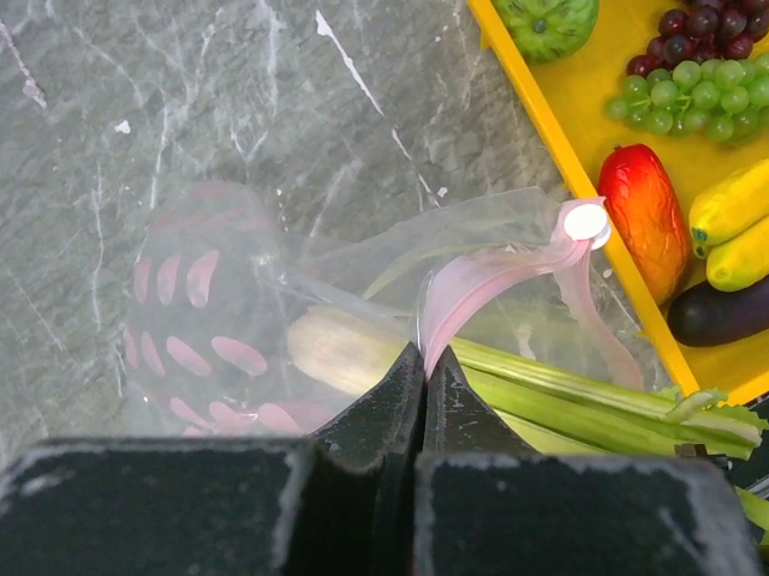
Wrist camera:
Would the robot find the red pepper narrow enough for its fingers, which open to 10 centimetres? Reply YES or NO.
YES
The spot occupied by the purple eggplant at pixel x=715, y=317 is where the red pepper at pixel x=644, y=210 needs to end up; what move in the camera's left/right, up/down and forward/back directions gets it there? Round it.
right by 5 centimetres; down by 7 centimetres; forward by 0 centimetres
